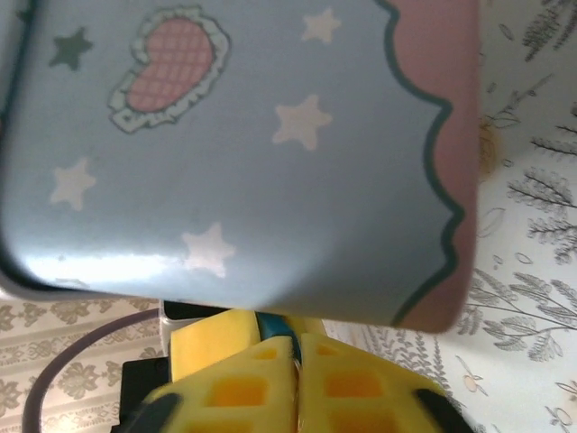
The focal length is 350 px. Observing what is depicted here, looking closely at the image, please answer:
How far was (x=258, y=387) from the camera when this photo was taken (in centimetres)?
7.1

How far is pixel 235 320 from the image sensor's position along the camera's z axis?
10.5 centimetres

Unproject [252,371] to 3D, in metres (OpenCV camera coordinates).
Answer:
(-0.008, 0.032, 0.071)

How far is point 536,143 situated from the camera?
0.394ft

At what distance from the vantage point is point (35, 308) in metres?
0.673

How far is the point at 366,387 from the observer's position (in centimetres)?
7.1

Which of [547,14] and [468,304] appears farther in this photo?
[468,304]

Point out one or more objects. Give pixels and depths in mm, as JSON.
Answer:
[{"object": "padlock", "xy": [270, 325], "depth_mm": 102}]

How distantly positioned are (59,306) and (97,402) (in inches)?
7.88

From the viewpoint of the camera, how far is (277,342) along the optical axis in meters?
0.084

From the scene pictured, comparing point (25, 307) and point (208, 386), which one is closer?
point (208, 386)

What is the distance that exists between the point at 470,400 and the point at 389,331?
0.289 ft

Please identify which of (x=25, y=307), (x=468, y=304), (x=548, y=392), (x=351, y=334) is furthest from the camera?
(x=25, y=307)

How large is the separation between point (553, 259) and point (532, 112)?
0.051 metres

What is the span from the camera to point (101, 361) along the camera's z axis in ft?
2.237

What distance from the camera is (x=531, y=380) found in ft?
0.451

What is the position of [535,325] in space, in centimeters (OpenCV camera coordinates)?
(9.3, 4.1, 13.2)
